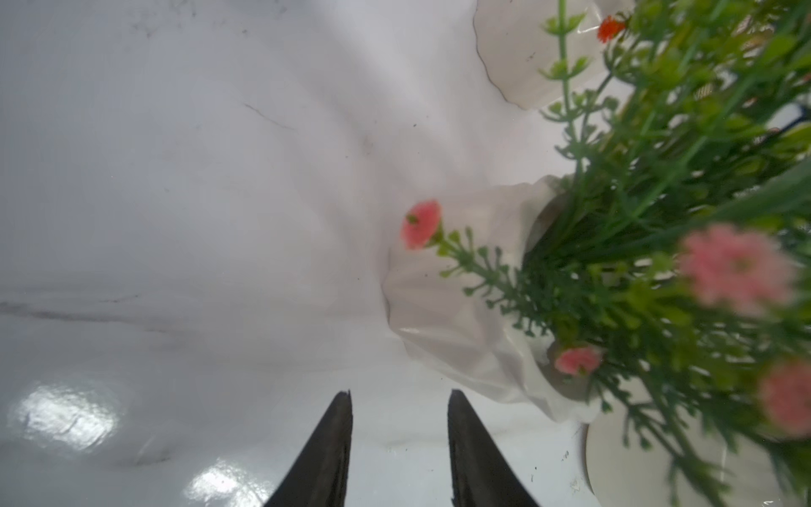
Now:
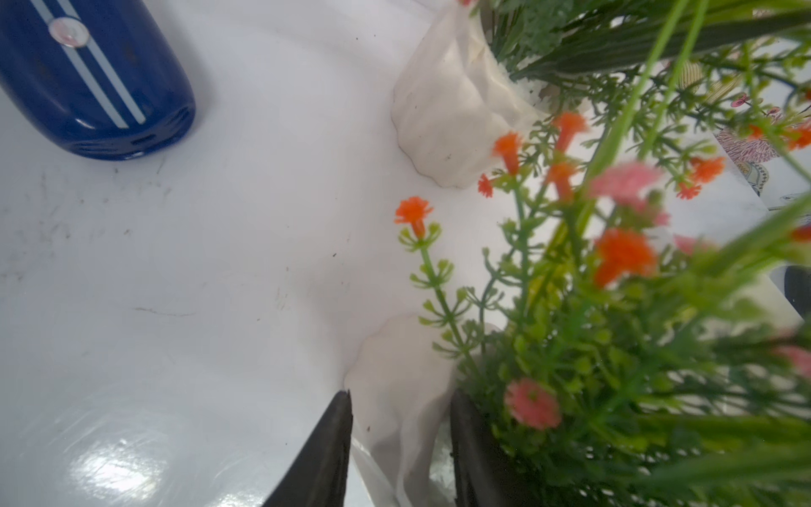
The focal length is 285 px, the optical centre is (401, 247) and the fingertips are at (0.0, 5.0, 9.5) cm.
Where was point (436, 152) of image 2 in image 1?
[521, 52]
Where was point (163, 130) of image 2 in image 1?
out of view
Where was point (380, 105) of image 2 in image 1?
[465, 9]
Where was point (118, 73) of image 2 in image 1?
out of view
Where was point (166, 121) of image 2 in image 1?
out of view
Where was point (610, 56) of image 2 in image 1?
out of view
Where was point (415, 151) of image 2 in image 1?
[489, 57]
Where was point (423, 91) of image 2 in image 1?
out of view
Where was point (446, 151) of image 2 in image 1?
[531, 50]
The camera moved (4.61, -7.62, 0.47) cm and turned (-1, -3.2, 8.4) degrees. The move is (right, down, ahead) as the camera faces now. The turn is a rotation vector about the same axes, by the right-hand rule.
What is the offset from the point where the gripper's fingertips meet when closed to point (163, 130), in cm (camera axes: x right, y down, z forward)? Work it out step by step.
Match in image 1: out of view, so can't triangulate
Depth: about 12.3 cm
Right of the camera: about -10.3 cm
Down from the camera: about -4.7 cm
From the fingertips = (right, down, depth) - fingertips = (-10.3, -4.7, 12.3) - (0.0, 5.0, 9.5) = (-10.3, -9.7, 2.8) cm
Between the fingers? no
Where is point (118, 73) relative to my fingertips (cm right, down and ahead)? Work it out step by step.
Match in image 1: out of view, so can't triangulate
Depth: about 10.8 cm
Right of the camera: about -10.8 cm
Down from the camera: about -6.2 cm
From the fingertips = (right, down, depth) - fingertips = (-10.8, -6.2, 10.8) - (0.0, 5.0, 9.5) = (-10.8, -11.2, 1.3) cm
Between the fingers? no
